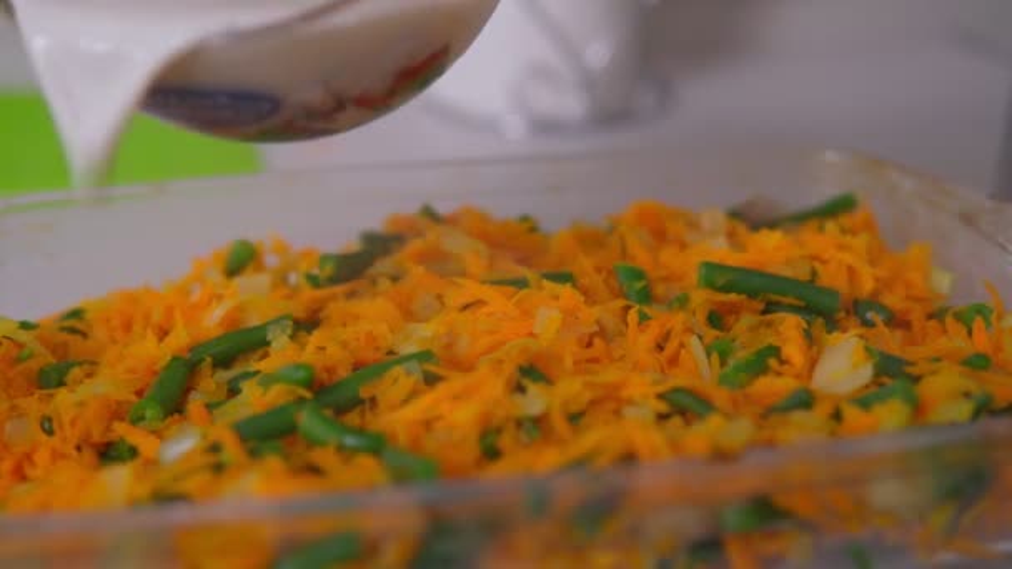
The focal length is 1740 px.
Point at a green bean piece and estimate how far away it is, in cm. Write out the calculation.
Pixel: (323, 398)
Opposite edges: (240, 436), (433, 353)
Span in pixels = √((433 − 240)² + (436 − 353)²) = 210 px
Actual span ≈ 4.3 cm
Depth = focal length × actual span ÷ span in pixels = 1740 × 4.3 ÷ 210 = 35.6 cm
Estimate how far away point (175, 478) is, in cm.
34.1
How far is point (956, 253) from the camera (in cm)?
43.9
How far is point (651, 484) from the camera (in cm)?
31.6
